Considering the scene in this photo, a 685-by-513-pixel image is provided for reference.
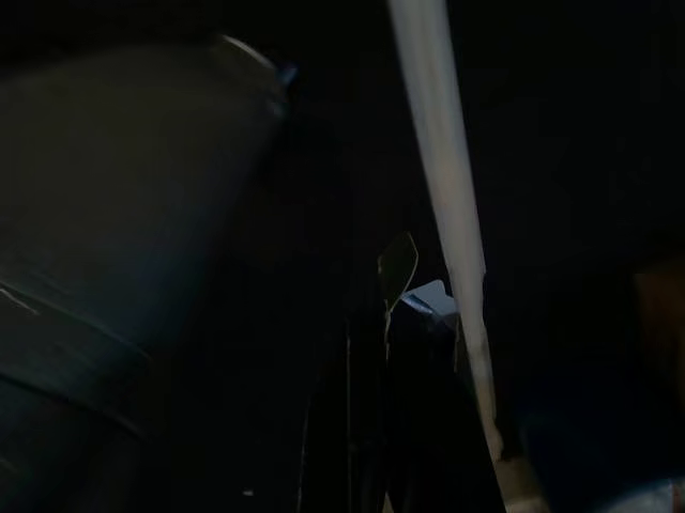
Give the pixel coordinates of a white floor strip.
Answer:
[444,213]

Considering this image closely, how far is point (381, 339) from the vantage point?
0.275 feet
